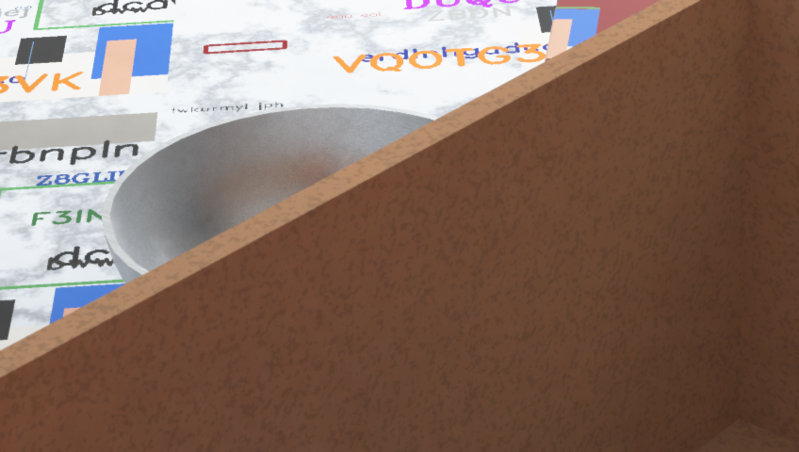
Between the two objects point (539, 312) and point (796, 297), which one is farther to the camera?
point (796, 297)

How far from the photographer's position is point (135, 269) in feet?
2.739

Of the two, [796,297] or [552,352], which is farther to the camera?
[796,297]

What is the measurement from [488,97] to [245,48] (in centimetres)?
45.5

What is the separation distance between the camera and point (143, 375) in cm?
60.8

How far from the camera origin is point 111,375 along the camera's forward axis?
23.61 inches

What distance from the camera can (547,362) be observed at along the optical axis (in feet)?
2.428

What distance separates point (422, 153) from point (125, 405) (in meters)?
0.114

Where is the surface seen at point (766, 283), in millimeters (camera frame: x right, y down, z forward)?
(122, 19, 804)

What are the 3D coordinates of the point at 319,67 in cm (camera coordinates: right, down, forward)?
(-3.6, -7.3, 111.0)

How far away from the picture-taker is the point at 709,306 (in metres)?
0.800

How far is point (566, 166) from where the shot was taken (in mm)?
716

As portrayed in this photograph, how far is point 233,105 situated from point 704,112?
360 millimetres

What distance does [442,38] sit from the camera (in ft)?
3.710

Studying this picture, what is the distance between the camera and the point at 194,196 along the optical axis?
92.7 cm

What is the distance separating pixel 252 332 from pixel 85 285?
0.323 meters

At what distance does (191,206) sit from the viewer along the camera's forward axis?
0.925 m

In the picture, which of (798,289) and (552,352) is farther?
(798,289)

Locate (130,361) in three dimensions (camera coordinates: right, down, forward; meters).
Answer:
(-0.067, 0.034, 0.603)

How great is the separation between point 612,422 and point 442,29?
396 millimetres

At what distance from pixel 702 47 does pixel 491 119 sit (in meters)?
0.099
